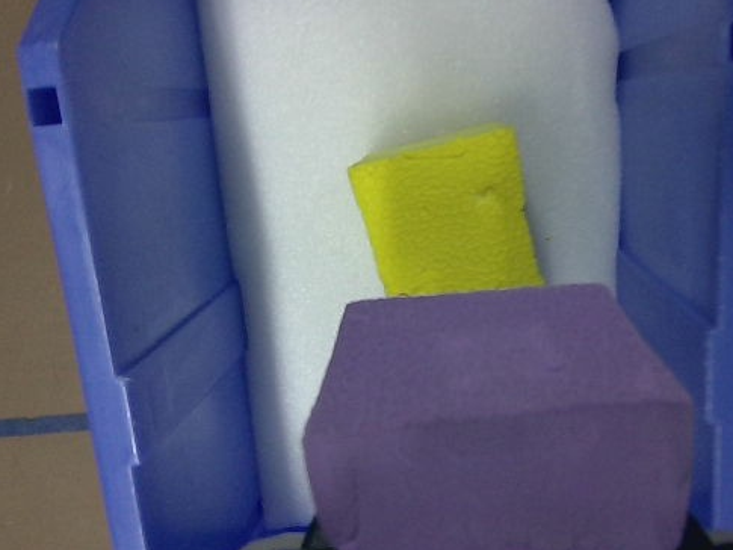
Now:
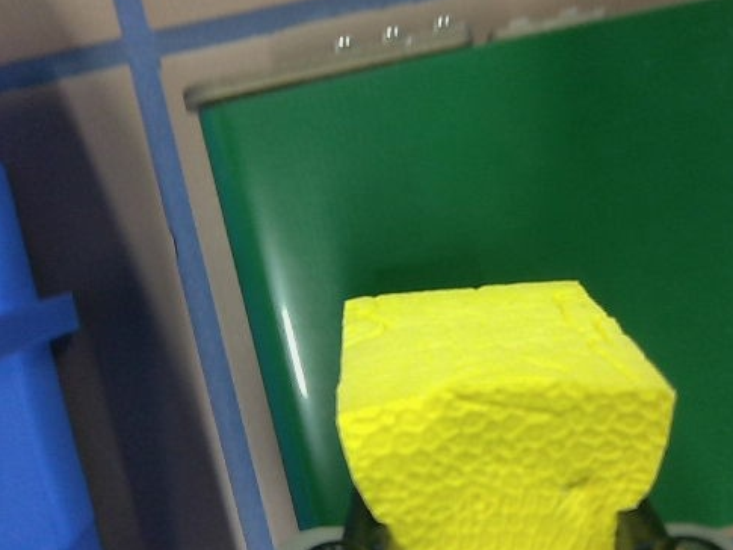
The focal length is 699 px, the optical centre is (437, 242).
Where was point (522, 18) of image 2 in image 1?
out of view
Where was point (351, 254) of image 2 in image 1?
out of view
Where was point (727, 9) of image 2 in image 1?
out of view
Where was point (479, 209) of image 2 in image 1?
out of view
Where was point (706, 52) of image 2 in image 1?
out of view
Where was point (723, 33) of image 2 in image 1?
out of view
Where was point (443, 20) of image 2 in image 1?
out of view
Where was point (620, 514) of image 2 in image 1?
on the gripper
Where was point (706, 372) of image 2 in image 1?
out of view
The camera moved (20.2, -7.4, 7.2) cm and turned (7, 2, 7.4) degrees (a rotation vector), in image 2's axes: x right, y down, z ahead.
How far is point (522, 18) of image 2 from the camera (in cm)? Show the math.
In image 1: out of view, so can't triangulate
Depth by eye ≈ 25.8 cm
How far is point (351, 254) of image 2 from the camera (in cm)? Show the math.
In image 1: out of view, so can't triangulate
Depth by eye ≈ 19.5 cm
